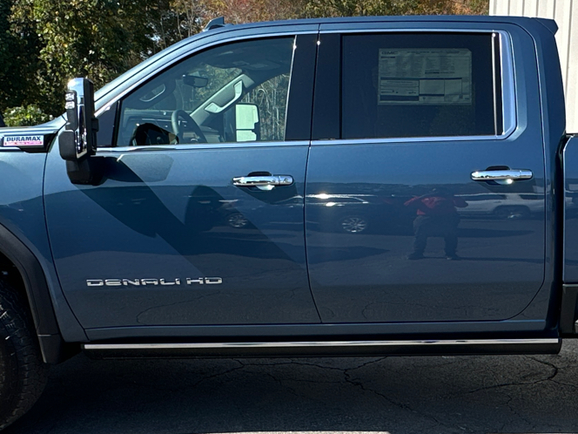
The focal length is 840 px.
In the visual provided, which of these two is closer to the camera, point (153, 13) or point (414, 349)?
point (414, 349)

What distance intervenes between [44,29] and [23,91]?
163 cm

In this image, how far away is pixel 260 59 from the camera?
422 cm

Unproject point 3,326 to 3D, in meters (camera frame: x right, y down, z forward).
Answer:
(-1.31, 0.52, 4.16)

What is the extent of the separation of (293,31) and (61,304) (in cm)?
172

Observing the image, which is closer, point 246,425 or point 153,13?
point 246,425

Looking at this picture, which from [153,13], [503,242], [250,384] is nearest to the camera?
[503,242]

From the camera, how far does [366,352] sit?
4.02 meters

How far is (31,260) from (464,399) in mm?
2392

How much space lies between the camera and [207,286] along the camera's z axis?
4043mm

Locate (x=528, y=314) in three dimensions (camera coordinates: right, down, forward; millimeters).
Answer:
(1155, 468, 3903)

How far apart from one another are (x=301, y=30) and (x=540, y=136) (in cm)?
129

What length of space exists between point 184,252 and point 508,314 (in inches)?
61.6

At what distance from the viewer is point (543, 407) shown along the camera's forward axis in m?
4.48

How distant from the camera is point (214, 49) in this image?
423 cm

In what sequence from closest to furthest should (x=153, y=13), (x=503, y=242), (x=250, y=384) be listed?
(x=503, y=242), (x=250, y=384), (x=153, y=13)

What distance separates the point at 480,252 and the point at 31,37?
1944 cm

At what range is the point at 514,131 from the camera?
12.7 feet

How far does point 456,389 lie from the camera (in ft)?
15.9

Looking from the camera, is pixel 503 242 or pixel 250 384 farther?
pixel 250 384

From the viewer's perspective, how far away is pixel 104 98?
4.21m

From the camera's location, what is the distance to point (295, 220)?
12.9ft

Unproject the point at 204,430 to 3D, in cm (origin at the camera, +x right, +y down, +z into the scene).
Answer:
(-43, 110, 438)
